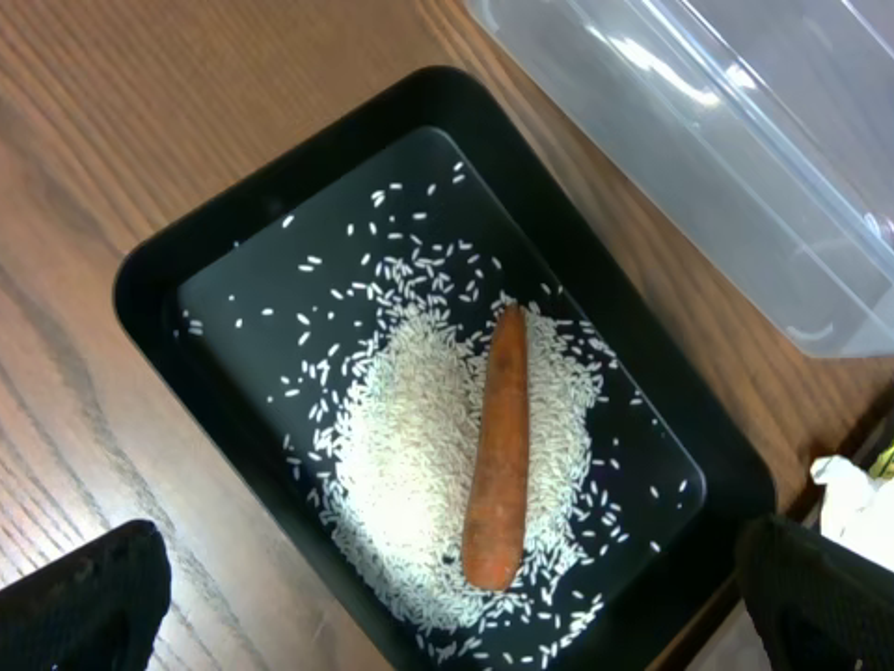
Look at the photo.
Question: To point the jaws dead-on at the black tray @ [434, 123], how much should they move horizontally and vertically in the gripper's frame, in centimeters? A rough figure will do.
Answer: Left 1 centimeter, up 3 centimeters

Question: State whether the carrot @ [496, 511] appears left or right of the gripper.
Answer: Right

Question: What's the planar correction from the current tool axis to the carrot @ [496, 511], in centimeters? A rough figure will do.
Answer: Right 2 centimeters, then down 11 centimeters

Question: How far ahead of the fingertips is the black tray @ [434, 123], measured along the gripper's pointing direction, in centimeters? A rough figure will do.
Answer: 25 centimeters

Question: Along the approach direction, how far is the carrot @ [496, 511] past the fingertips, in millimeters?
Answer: 133 millimeters

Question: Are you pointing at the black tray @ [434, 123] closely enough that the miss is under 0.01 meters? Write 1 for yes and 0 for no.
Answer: 0

